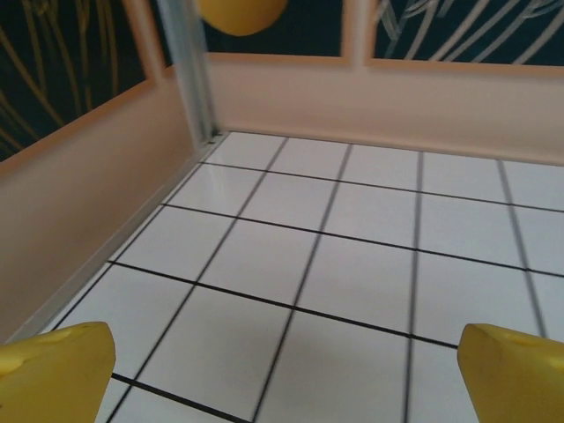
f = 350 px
Which is farther from the spot the photo was taken from, the spot at (434, 74) or the spot at (77, 145)?
the spot at (434, 74)
How much distance separates the camera from the spot at (552, 103) (cm)?
43.8 cm
Is the spot at (200, 295) or is the spot at (231, 38) the farther one from the camera?
the spot at (231, 38)
Tell me how far into the scene the spot at (316, 253) sits, measured from the camera. Give it in cm.
36.0 cm
